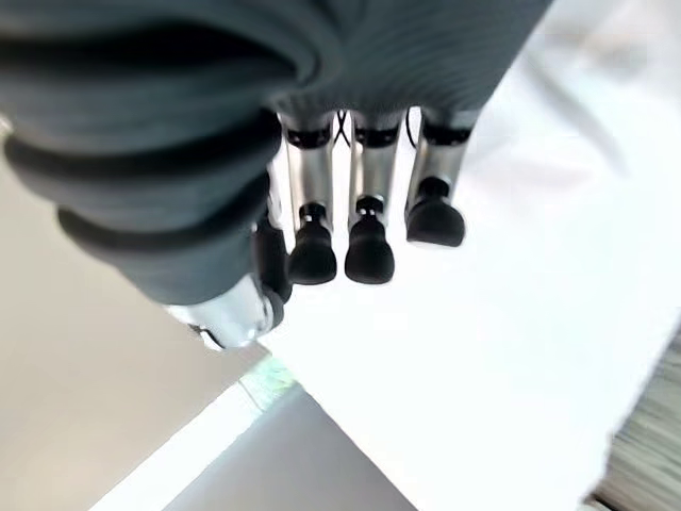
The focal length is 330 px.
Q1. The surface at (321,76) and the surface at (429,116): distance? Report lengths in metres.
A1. 0.048

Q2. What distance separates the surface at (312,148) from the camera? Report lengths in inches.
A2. 5.0

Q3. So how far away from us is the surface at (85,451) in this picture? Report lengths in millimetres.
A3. 1065

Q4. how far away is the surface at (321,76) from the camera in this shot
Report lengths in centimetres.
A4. 6.7

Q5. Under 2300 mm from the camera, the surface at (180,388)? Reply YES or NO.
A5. YES

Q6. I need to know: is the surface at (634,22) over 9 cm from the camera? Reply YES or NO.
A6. YES

